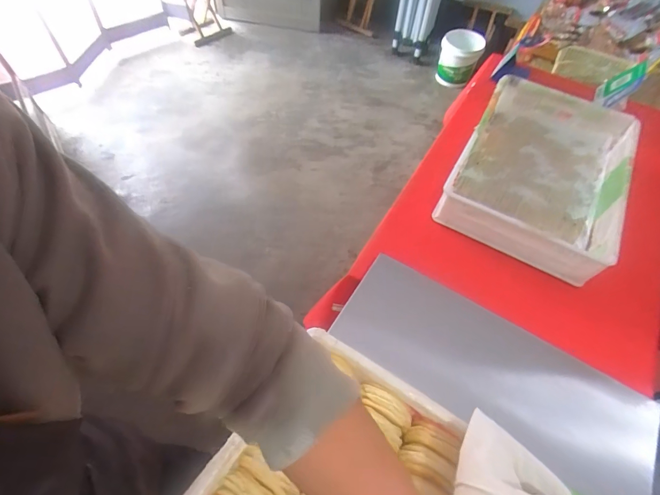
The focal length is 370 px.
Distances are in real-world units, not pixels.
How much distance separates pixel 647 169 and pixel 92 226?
5.999ft

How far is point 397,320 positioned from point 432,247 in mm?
236

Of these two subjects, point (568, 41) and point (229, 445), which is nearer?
point (229, 445)

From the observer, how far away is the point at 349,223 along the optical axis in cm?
193.3

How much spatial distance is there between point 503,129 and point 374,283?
732 mm

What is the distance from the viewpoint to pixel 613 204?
958 mm

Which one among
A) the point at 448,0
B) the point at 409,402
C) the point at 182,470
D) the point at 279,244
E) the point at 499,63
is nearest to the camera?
the point at 409,402

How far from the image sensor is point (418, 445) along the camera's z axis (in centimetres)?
56.4

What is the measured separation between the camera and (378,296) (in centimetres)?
94.3

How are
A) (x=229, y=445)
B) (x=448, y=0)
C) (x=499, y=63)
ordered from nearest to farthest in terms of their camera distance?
(x=229, y=445) < (x=499, y=63) < (x=448, y=0)

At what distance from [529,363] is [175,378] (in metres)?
0.817

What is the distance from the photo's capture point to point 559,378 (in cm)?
79.7

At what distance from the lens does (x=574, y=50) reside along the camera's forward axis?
138.2 centimetres

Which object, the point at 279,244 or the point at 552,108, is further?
the point at 279,244

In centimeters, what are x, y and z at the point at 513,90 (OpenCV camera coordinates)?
(58.6, -50.1, 118.8)

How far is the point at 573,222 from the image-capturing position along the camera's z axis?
102.7 centimetres

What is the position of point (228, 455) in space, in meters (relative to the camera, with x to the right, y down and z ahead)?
(-0.142, 0.289, 0.518)

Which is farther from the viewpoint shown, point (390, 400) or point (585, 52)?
point (585, 52)

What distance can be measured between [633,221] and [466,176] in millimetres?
818

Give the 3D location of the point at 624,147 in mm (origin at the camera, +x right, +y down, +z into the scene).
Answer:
(826, -280, 1045)

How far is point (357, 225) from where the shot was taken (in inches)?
76.62

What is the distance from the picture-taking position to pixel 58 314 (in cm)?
20.8

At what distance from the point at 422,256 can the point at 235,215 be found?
53.18 inches
